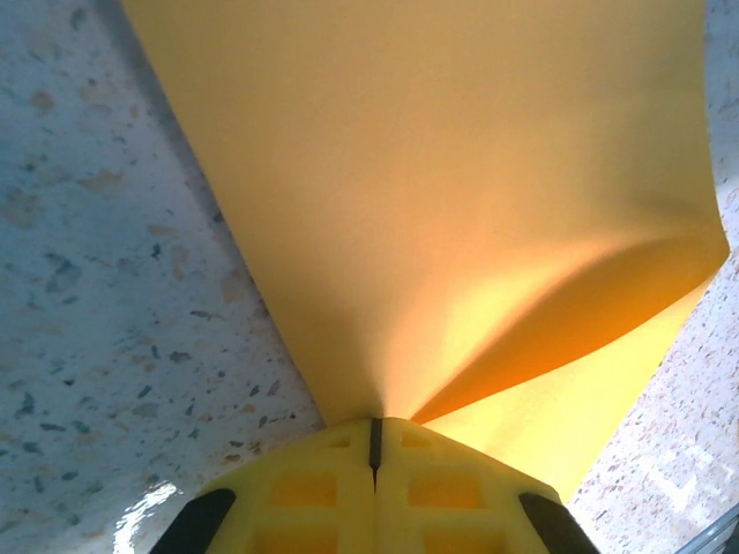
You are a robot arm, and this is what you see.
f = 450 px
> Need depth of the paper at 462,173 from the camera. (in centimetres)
7.6 centimetres, roughly.
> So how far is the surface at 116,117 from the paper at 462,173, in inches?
About 2.0 inches apart.
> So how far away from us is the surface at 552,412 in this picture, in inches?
The camera is 4.7 inches from the surface at 552,412.
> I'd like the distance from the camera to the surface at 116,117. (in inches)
Maybe 2.0 inches.
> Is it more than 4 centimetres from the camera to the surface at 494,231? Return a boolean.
True
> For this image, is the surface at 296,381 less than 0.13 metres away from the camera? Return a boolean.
True
